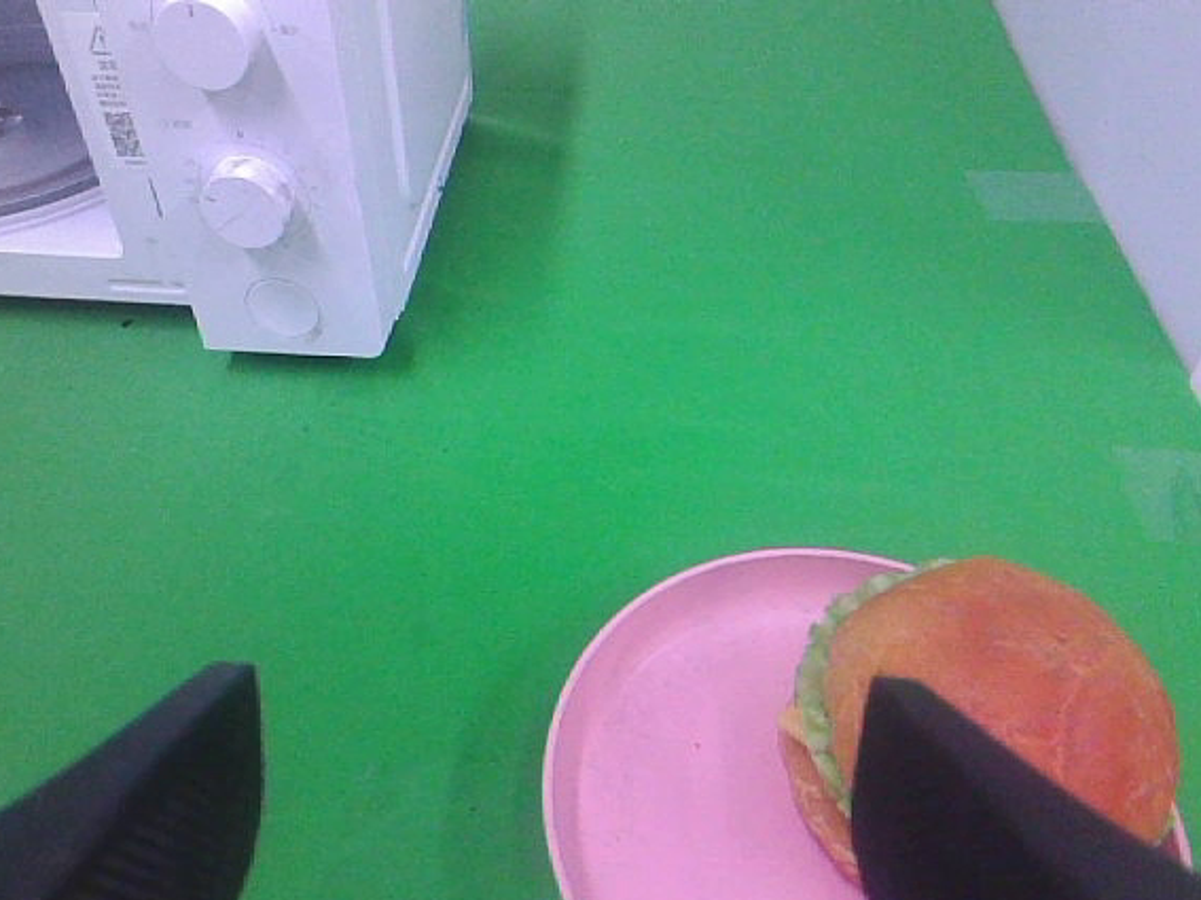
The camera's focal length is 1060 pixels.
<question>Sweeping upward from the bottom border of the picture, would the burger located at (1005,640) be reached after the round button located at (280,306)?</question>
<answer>no</answer>
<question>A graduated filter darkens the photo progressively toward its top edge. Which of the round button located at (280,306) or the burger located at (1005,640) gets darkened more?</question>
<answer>the round button</answer>
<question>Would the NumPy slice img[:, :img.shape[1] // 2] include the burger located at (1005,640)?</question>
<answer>no</answer>
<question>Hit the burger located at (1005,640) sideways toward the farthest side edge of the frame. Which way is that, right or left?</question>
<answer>left</answer>
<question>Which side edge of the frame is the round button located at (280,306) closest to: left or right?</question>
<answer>left</answer>
